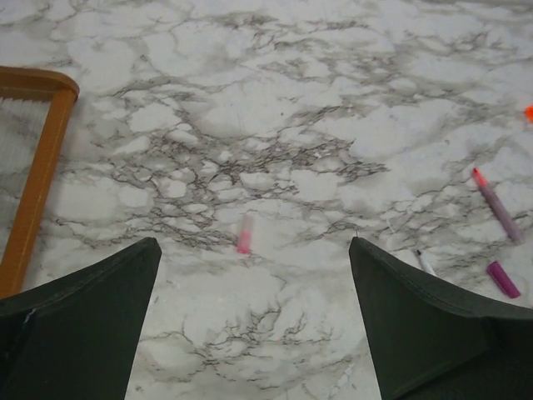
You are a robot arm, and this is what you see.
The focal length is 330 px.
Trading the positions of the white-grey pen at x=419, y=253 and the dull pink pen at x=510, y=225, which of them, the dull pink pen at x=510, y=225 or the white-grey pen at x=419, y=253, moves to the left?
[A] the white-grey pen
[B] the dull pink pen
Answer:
[B]
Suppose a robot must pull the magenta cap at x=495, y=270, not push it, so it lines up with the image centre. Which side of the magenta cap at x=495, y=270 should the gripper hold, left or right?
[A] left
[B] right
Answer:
[A]
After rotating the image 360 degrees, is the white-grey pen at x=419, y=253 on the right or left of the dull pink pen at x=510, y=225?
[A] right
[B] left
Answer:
[B]
